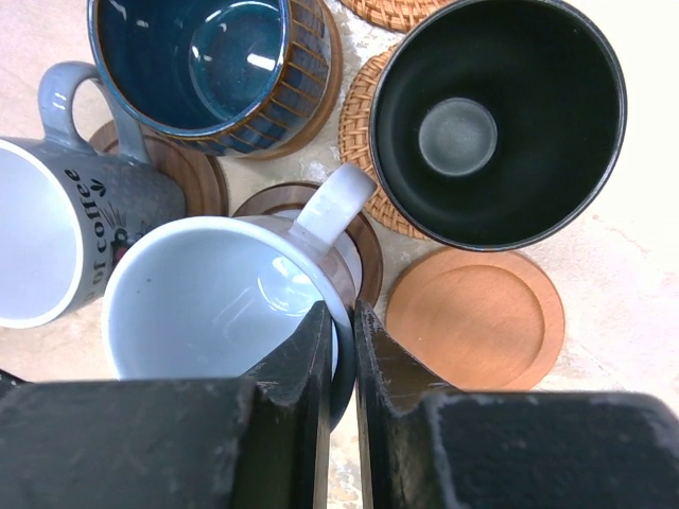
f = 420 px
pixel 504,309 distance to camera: 20.9cm
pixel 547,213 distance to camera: 12.2cm
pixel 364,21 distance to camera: 19.4cm
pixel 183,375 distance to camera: 15.9cm
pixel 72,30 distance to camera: 22.0cm
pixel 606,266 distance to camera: 20.1cm
